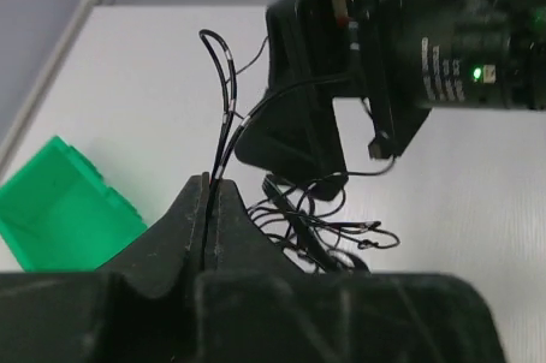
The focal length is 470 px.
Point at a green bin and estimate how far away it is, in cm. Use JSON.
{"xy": [61, 220], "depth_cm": 59.4}
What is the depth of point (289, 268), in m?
0.073
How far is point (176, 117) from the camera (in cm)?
63.0
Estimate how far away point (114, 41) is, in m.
0.742
